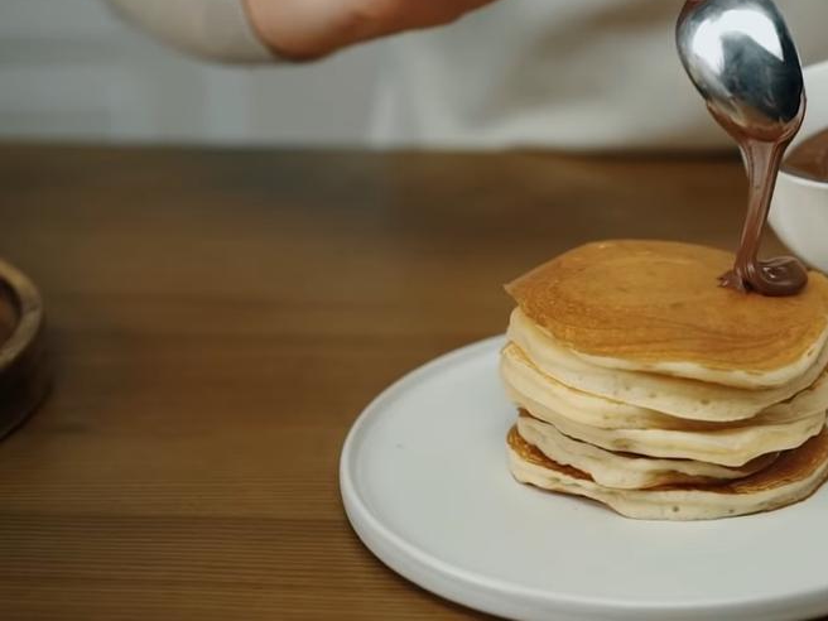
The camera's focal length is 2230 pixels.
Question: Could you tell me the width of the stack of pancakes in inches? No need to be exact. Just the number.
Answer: 5

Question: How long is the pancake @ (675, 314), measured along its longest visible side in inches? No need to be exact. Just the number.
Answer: 4

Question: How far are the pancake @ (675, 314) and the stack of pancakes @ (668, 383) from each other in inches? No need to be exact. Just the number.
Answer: 1

